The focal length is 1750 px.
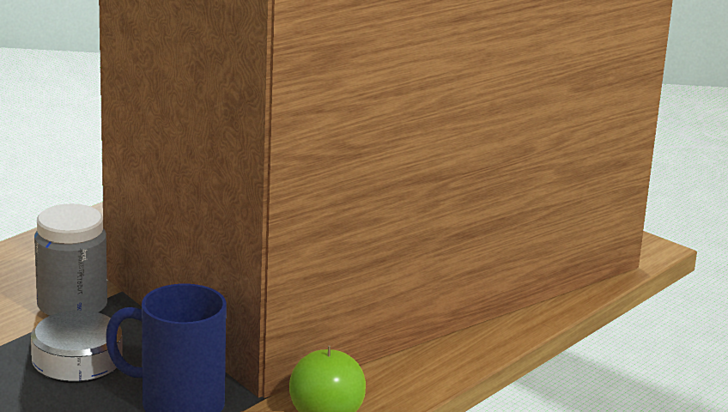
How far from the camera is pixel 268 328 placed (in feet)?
5.22

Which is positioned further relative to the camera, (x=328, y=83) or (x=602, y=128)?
(x=602, y=128)

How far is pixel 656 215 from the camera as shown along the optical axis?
3545 millimetres

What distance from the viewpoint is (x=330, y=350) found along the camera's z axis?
158.6 centimetres

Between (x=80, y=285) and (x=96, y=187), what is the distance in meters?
1.85

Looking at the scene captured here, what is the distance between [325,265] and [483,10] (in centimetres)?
27.6

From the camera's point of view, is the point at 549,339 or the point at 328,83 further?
the point at 549,339

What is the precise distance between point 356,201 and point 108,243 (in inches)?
12.77

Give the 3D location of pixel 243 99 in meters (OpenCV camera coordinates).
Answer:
(-0.105, -0.092, 1.523)

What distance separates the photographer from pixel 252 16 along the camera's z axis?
4.857ft

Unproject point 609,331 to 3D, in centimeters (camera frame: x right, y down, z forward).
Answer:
(43.4, 22.3, 309.8)

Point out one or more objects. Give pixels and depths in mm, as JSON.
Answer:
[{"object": "can", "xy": [73, 347], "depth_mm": 1620}, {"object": "mug", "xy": [178, 348], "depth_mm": 1540}]

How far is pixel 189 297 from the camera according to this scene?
1600 millimetres

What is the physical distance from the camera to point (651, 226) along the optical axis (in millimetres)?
3500

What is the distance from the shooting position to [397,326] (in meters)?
1.70

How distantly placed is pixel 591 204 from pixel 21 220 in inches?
71.65

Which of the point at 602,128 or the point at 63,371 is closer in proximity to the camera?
the point at 63,371

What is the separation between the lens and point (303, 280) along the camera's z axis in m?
1.60
